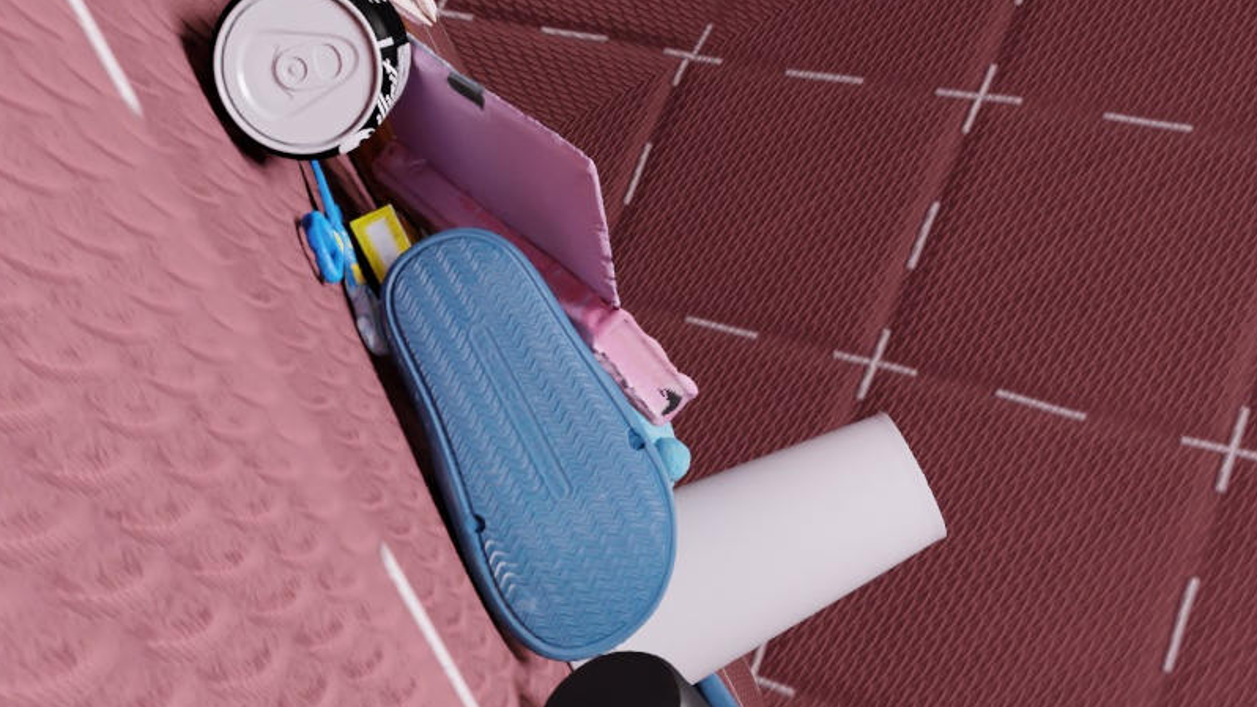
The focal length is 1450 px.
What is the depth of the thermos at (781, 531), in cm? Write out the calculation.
Edges: (617, 649), (923, 472)
Physical size across the line of sight ≈ 20.8 cm
Size in the image = √((923 − 617)² + (649 − 472)²) = 354 px
Depth = focal length × physical size / size in the image = 1450 × 20.8 / 354 = 85.2 cm
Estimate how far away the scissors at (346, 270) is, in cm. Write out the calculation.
Edges: (307, 162), (383, 355)
Physical size across the line of sight ≈ 10.2 cm
Size in the image = √((383 − 307)² + (355 − 162)²) = 207 px
Depth = focal length × physical size / size in the image = 1450 × 10.2 / 207 = 71.4 cm
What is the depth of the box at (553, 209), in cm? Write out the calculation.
Edges: (387, 122), (696, 389)
Physical size across the line of sight ≈ 21.6 cm
Size in the image = √((696 − 387)² + (389 − 122)²) = 408 px
Depth = focal length × physical size / size in the image = 1450 × 21.6 / 408 = 76.8 cm
